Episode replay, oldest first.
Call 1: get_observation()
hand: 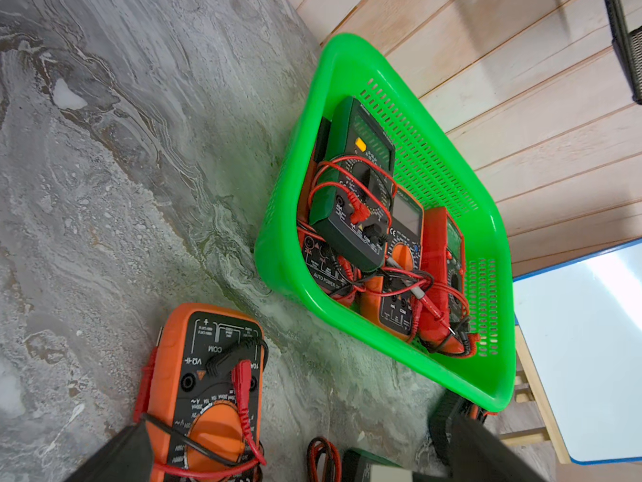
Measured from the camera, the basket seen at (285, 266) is 20.4 centimeters away.
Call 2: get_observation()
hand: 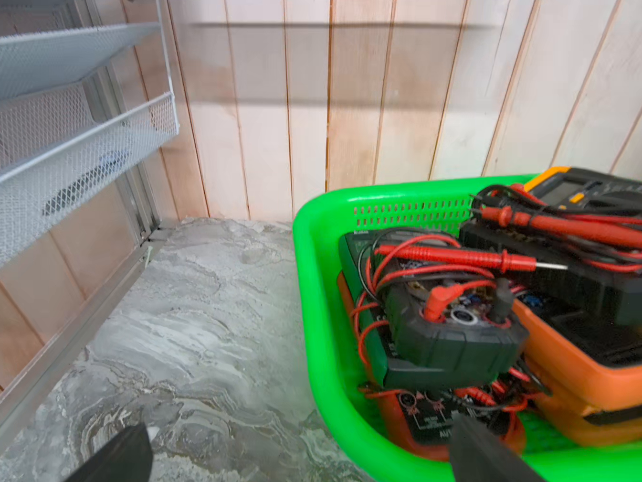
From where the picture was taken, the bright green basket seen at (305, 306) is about 21.2 centimeters away.
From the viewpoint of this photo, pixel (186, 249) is 41.8 centimeters away.
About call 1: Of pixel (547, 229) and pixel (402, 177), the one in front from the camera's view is pixel (402, 177).
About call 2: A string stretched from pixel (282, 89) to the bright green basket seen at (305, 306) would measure 28.7 centimeters.
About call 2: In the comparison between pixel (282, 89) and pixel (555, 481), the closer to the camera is pixel (555, 481).
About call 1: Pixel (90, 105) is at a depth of 22.8 centimeters.
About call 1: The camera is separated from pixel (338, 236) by 26.6 centimeters.
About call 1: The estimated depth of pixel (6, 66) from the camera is 19.8 centimeters.
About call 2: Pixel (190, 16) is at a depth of 36.6 centimeters.
